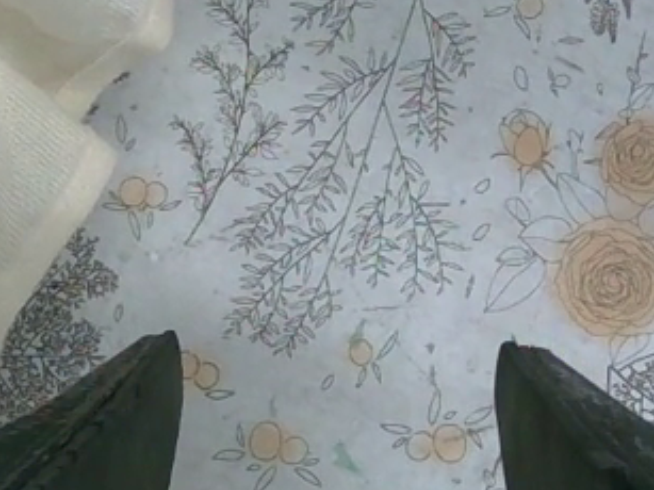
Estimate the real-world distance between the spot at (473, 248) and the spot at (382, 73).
~0.067 m
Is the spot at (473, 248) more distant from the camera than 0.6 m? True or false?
False
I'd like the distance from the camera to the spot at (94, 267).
~0.311 m
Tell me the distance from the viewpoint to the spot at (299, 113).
~0.314 m
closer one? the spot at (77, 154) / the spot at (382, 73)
The spot at (77, 154)
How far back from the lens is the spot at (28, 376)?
~0.308 m
